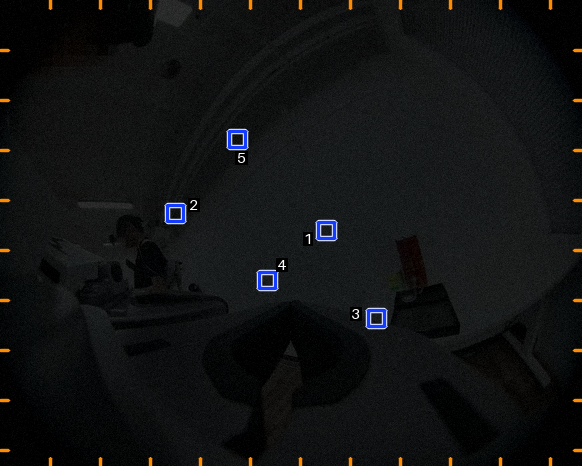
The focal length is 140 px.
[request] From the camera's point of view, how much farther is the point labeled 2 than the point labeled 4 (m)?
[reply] roughly 2.317 m
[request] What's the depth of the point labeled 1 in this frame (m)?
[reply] roughly 1.011 m
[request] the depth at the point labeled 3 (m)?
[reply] roughly 0.480 m
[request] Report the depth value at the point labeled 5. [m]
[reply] roughly 1.714 m
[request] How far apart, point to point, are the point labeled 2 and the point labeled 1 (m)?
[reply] roughly 4.883 m
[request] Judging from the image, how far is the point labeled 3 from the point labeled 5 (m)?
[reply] roughly 2.420 m
